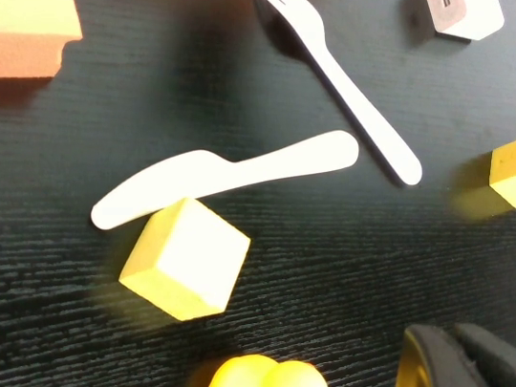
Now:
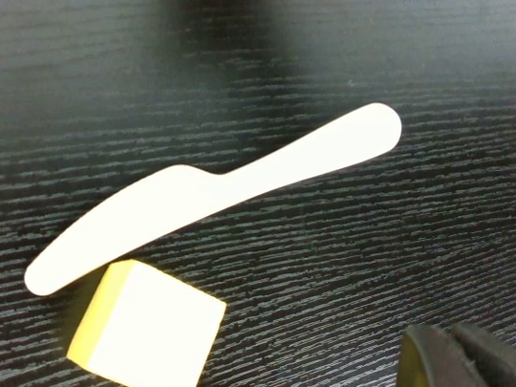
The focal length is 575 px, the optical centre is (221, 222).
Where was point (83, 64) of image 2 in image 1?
[134, 68]
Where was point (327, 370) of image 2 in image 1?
[309, 327]
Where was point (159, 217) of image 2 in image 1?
[189, 185]
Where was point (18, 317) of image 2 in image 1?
[83, 245]
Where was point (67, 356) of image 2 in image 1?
[119, 280]
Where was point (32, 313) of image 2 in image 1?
[93, 244]
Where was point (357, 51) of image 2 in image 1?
[325, 93]
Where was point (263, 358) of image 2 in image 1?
[262, 310]
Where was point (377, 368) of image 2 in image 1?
[345, 332]
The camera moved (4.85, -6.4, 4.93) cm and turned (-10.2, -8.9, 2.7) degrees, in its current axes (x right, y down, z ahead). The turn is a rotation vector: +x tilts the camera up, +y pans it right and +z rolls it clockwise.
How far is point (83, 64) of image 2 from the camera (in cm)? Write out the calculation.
Match in image 1: (134, 68)
Lens distortion: small
With the camera's turn undone = (134, 68) rotated by (10.2, 8.9, -2.7) degrees = (211, -43)
Disparity in x = 211 - 83 = 128 px
Pixels from centre = 211 - 221 = -10 px
Depth = (focal length * move right - pixels from centre * move ahead) / disparity = (575 * 4.85 - (-10) * 4.93) / 128 = (2788.75 - (-49.3)) / 128 = 2838.05 / 128 = 22.2 cm
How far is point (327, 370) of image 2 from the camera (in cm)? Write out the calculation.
Match in image 1: (309, 327)
Lens distortion: small
With the camera's turn undone = (309, 327) rotated by (10.2, 8.9, -2.7) degrees = (404, 219)
Disparity in y = 219 - 370 = -151 px
Pixels from centre = 219 - 222 = -3 px
Depth = (focal length * move down - pixels from centre * move ahead) / disparity = (575 * (-6.4) - (-3) * 4.93) / (-151) = (-3680 - (-14.79)) / (-151) = -3665.21 / (-151) = 24.3 cm
